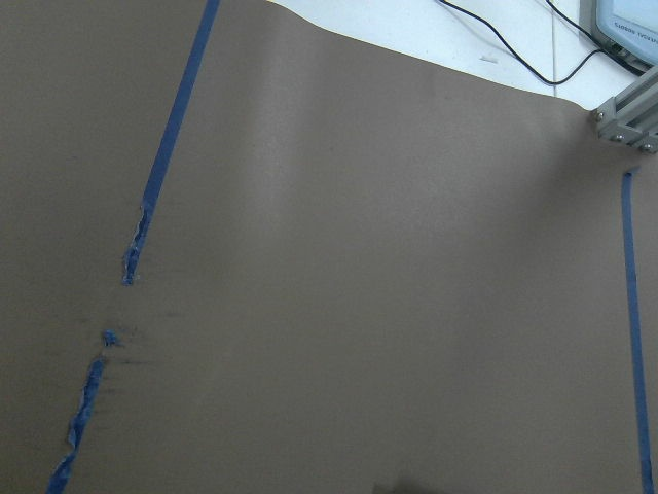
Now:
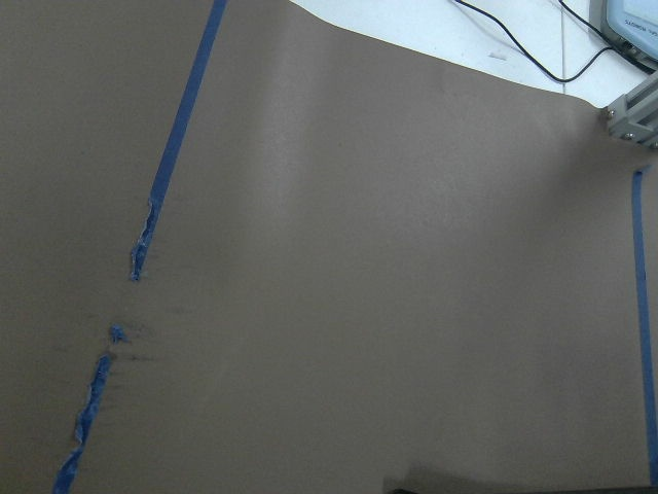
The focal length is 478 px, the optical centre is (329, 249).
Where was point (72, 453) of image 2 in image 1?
[65, 457]
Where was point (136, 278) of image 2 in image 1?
[129, 282]
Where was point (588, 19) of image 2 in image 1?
[578, 21]
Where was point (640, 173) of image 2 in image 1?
[629, 174]
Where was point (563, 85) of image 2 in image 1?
[554, 88]
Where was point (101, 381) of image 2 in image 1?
[94, 385]
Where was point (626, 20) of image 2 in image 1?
[616, 22]
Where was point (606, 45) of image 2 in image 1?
[596, 48]
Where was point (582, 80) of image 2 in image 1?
[573, 83]
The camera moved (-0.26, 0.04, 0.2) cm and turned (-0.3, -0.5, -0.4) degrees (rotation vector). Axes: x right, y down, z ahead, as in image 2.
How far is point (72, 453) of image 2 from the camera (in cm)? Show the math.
In image 1: (65, 457)
Lens distortion: small
Without the rotation = (65, 457) rotated by (0.3, 0.5, 0.4) degrees = (70, 451)
Shift in x = 70 - 72 = -2 px, too small to triangulate
Depth by eye ≈ 27.6 cm
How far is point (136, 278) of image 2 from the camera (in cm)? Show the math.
In image 1: (129, 282)
Lens distortion: small
Without the rotation = (129, 282) rotated by (0.3, 0.5, 0.4) degrees = (134, 278)
Shift in x = 134 - 136 = -2 px, too small to triangulate
Depth by eye ≈ 31.4 cm
